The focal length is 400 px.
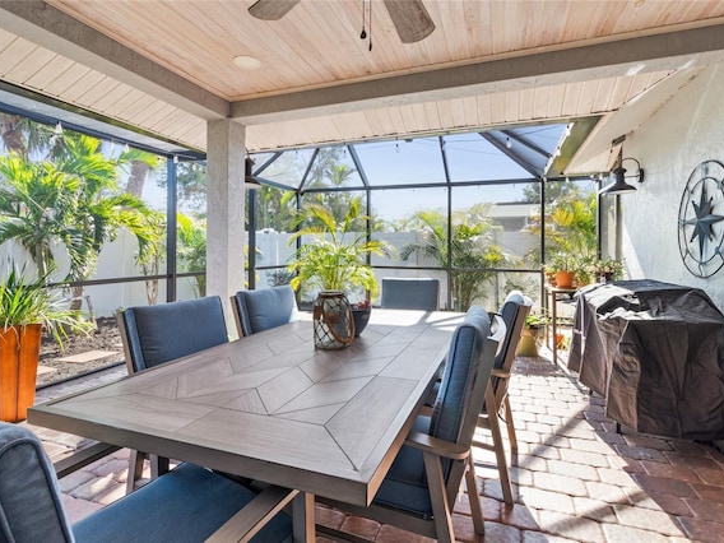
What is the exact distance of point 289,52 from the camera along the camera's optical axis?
269 centimetres

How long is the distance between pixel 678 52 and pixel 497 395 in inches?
91.9

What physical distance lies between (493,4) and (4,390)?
405 centimetres

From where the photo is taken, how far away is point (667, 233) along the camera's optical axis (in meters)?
3.54

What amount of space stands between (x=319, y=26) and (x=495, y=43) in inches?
44.7

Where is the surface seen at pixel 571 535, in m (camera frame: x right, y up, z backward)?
(0.93, -1.18, -1.76)

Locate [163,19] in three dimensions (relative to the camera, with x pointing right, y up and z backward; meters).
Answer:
(-1.16, 1.47, -2.32)

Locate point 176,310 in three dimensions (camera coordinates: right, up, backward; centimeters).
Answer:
(-93, -19, -199)

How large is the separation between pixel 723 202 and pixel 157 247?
536 cm

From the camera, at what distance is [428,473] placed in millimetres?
1215

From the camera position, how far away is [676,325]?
7.87 ft

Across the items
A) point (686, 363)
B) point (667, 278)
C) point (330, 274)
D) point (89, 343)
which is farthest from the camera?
point (330, 274)

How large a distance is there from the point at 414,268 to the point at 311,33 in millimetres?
4521

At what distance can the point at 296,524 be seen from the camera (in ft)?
3.42

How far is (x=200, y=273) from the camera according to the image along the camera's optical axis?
17.4 feet

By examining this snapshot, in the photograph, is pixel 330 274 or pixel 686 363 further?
pixel 330 274

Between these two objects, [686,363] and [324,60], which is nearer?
[686,363]

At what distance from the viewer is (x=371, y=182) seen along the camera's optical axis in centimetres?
677

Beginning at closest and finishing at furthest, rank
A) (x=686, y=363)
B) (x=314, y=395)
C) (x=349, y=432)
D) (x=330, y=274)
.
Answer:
(x=349, y=432)
(x=314, y=395)
(x=686, y=363)
(x=330, y=274)

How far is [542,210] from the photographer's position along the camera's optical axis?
592 cm

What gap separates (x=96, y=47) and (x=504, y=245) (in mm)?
5387

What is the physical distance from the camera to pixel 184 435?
107cm
